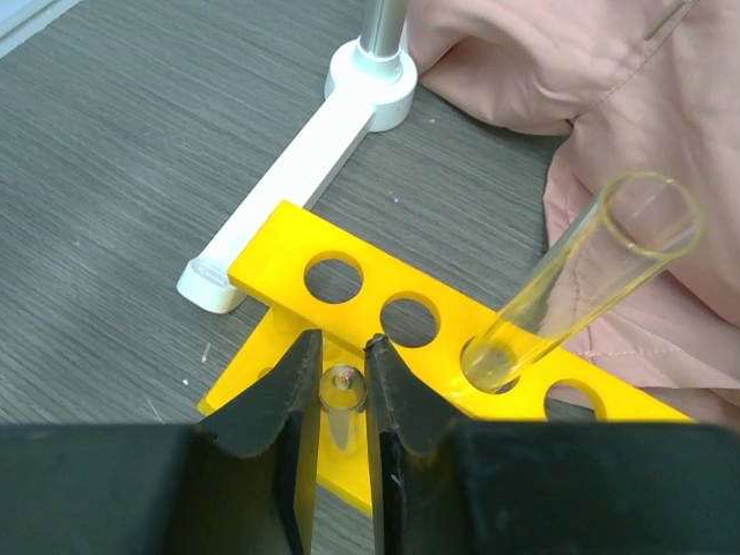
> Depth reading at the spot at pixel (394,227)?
30.3 cm
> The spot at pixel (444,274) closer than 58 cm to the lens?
yep
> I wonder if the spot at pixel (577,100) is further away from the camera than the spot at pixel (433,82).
nope
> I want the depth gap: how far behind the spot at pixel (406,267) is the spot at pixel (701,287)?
7.5 cm
